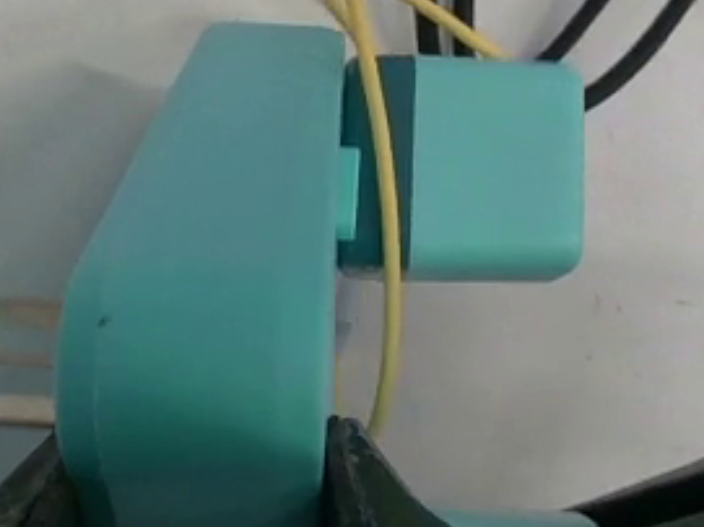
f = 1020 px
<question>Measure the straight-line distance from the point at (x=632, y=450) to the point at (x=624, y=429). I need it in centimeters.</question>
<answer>Best guess: 1.0 cm.</answer>
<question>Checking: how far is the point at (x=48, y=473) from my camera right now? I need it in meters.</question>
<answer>The depth is 0.115 m.</answer>
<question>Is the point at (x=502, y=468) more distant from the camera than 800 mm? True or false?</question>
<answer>False.</answer>
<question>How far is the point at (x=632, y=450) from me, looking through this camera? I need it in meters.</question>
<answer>Its depth is about 0.395 m.</answer>
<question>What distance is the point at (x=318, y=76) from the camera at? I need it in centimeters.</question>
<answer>I'd say 18.6 cm.</answer>
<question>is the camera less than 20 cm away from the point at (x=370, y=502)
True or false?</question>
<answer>True.</answer>
